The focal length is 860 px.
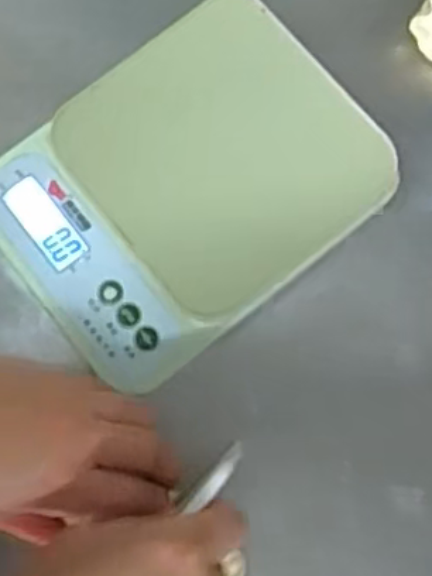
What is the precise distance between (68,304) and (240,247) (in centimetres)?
9.4

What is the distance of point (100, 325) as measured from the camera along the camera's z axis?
0.443 m

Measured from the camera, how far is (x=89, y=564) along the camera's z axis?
0.328 meters

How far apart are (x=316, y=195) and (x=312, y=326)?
7.5 centimetres

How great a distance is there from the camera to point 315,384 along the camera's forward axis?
1.570ft

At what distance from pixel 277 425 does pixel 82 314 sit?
12.0cm

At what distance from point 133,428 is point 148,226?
10.7cm

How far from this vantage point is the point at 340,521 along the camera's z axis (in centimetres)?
46.4

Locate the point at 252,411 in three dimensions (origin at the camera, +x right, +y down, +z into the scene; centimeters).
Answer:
(1.8, 6.5, 47.3)

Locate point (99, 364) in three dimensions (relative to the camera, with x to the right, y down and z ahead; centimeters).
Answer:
(-6.0, 3.9, 44.2)

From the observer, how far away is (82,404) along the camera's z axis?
396mm

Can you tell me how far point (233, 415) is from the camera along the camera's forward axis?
0.472 meters

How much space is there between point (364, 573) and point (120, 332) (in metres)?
0.171

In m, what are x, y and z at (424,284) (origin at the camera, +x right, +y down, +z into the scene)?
(0.113, -0.003, 0.488)

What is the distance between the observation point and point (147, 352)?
443mm

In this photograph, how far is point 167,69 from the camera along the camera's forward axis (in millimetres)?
447

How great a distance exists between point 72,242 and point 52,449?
120mm

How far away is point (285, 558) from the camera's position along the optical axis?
0.456 m
